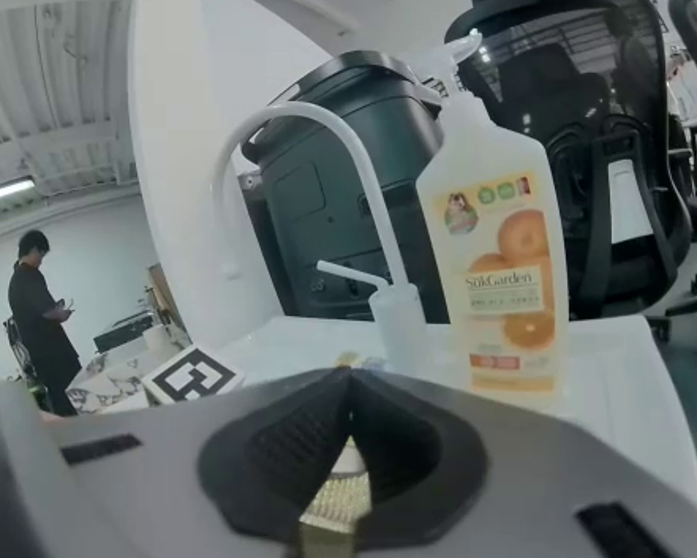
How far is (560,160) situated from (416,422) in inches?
23.76

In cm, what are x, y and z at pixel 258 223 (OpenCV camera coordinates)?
(-30.4, -18.2, 76.3)

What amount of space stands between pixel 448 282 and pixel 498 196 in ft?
0.249

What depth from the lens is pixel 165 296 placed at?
4.236 ft

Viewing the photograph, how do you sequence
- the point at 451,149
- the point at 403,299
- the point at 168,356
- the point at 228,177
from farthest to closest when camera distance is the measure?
the point at 168,356 > the point at 228,177 > the point at 403,299 > the point at 451,149

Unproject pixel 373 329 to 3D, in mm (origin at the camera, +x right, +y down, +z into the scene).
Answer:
(42, 85, 396)

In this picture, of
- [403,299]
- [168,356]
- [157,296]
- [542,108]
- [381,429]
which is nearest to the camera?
[381,429]

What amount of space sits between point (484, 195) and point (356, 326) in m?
0.328

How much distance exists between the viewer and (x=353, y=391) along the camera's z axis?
0.103m

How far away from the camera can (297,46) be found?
73.54 inches

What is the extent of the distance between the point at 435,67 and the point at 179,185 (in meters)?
0.604

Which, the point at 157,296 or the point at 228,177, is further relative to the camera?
the point at 157,296

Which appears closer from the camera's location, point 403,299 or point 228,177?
point 403,299

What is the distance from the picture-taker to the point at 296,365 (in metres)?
0.404

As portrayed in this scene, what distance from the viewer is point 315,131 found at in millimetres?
503

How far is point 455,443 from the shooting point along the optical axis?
56mm

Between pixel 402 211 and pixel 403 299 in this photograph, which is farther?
pixel 402 211

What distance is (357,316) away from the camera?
61.0 cm

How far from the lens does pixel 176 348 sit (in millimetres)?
711

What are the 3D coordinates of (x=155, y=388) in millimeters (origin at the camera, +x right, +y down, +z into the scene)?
(-151, 89, 153)

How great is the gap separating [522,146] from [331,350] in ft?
1.257

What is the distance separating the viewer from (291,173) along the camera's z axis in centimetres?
57.9

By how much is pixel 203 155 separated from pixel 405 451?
72.1 centimetres
